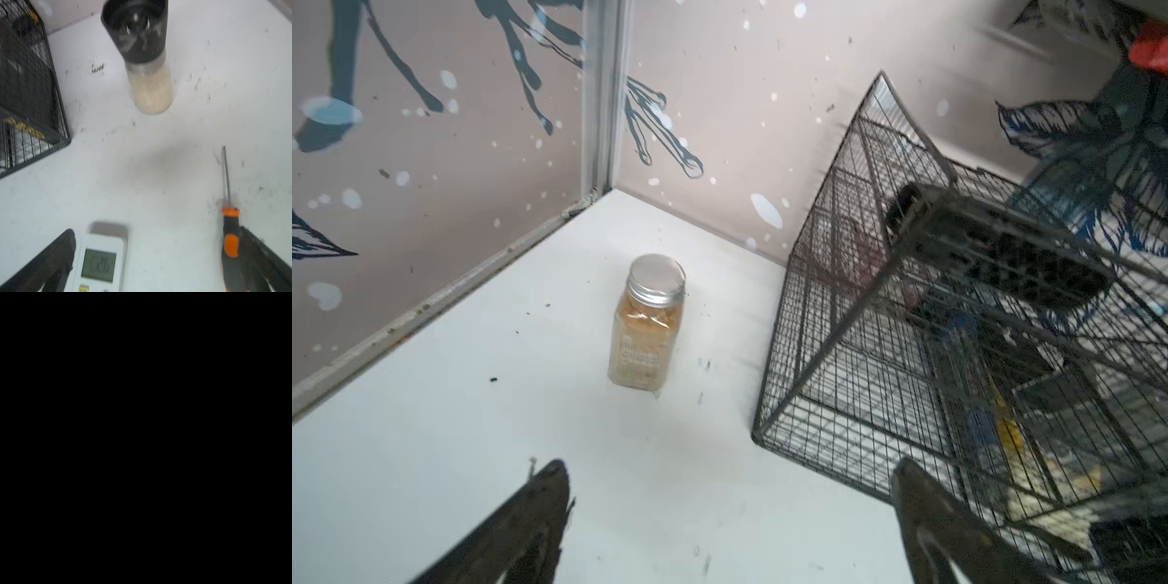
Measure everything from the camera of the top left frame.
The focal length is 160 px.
In the wrist camera view, aligning the jaws with the screwdriver @ (230, 243) takes a move of 3 in right and 3 in down.
For the fingertips to be even with the screwdriver @ (230, 243), the arm must advance 2 in.
